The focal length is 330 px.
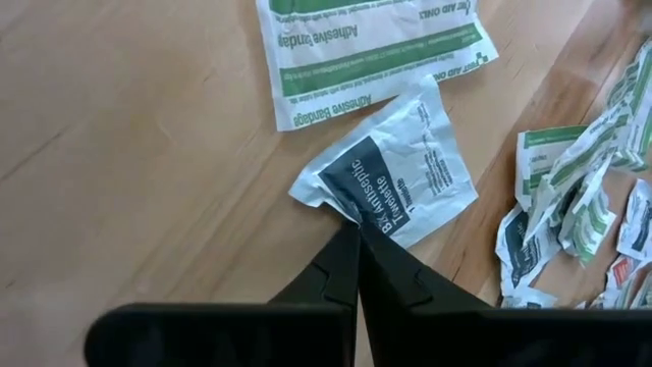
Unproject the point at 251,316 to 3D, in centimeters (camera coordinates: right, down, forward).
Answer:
(-0.8, 1.4, 3.4)

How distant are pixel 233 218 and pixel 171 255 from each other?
14 millimetres

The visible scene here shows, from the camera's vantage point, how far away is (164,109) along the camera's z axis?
5.9cm

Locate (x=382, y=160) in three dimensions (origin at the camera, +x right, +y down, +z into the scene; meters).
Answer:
(0.014, -0.007, 0.084)

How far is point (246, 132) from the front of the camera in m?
0.07

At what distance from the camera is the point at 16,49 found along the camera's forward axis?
48mm

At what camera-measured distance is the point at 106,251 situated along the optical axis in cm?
6.0

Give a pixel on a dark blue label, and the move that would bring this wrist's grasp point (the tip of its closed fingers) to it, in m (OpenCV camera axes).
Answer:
(365, 184), offset (-0.001, -0.020, -0.026)

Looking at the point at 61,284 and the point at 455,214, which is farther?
the point at 455,214

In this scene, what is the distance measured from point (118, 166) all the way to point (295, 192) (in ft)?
0.11

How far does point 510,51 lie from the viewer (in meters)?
0.10

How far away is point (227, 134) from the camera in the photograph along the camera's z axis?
0.06m

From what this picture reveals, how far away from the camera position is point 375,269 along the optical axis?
0.260 feet

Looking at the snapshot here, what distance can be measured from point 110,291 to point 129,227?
1.3 cm

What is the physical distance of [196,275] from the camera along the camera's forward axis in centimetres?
6.8

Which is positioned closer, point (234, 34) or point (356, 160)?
point (234, 34)

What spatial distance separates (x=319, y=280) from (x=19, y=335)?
0.175 ft

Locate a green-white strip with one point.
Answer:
(356,41)
